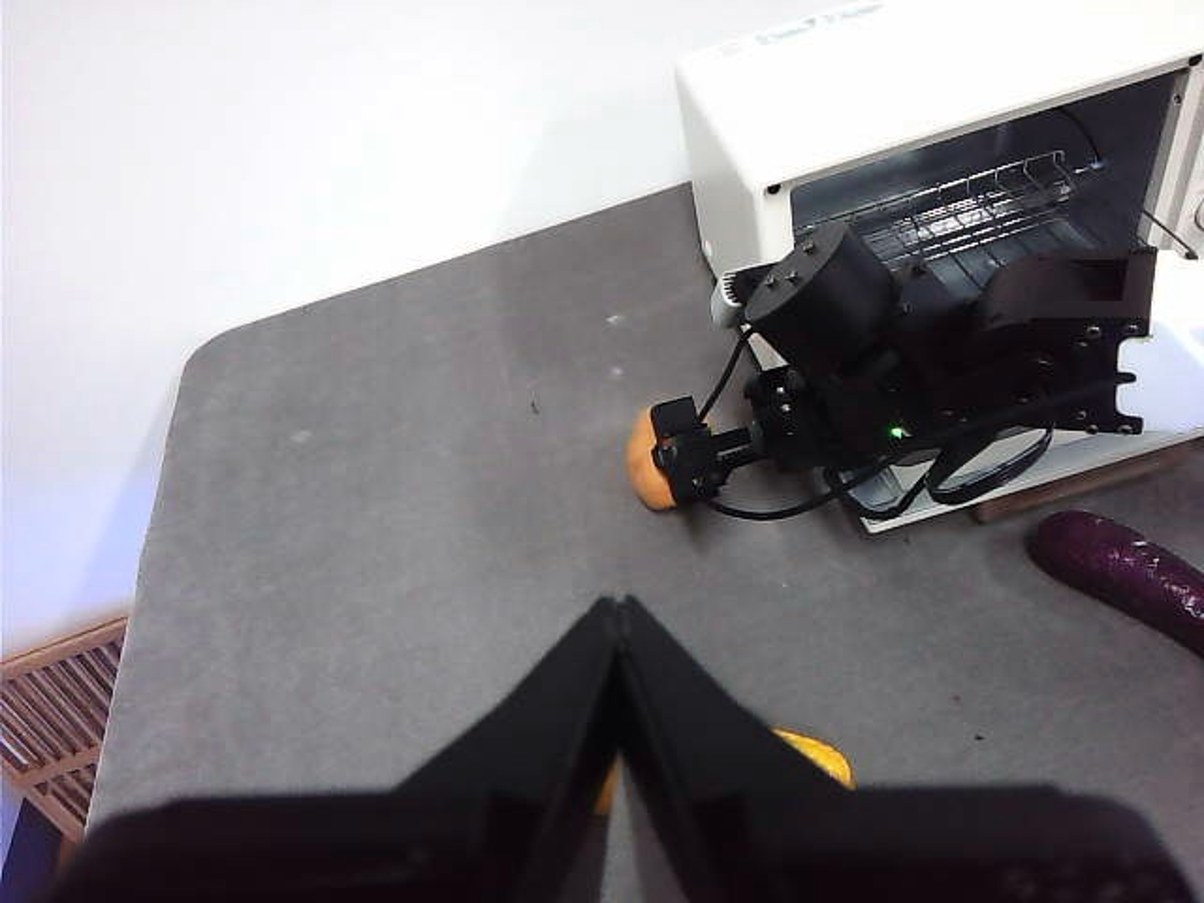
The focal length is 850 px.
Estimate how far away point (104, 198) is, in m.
0.793
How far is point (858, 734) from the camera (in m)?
0.476
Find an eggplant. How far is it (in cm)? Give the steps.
Pixel: (1127, 576)
Edge pixels: (1109, 604), (1145, 538)
Span in pixels = sqrt((1145 - 1109)^2 + (604 - 538)^2) = 75 px
Real span ≈ 4.2 cm
Distance from the camera = focal length * real span / span in pixels = 850 * 4.2 / 75 = 47.6 cm
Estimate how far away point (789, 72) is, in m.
0.592
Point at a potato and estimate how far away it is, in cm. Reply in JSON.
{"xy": [646, 471], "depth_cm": 58.6}
